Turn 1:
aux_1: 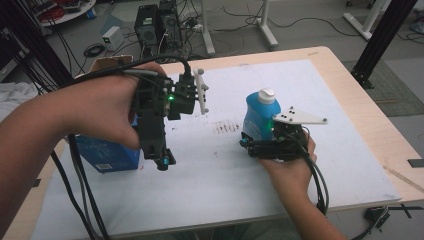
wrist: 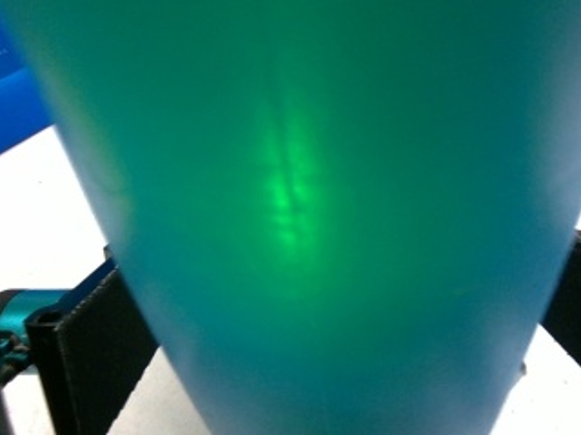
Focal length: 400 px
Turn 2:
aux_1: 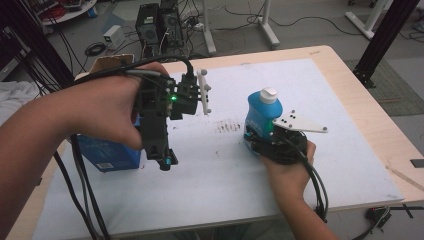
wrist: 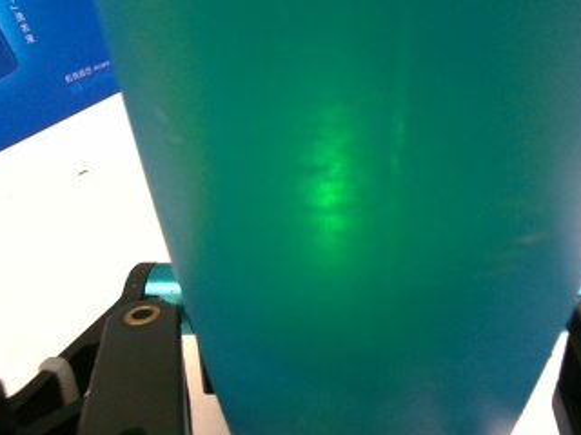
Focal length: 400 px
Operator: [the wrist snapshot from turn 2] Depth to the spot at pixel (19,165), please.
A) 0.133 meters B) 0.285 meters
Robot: B
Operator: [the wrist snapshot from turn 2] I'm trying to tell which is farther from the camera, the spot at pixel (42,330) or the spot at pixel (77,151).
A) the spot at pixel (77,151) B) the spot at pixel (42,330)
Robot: A
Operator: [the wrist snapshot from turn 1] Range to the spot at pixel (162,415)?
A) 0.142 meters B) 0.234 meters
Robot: A
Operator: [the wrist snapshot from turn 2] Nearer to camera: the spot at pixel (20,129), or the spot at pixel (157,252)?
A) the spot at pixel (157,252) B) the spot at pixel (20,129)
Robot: A
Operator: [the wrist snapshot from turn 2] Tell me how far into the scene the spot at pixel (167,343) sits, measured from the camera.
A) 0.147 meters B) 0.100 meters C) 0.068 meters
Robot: C
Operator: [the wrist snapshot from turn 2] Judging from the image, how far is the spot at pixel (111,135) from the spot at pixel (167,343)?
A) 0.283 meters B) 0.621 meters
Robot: A
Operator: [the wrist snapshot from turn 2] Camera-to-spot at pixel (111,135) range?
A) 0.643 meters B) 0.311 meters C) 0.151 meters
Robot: B
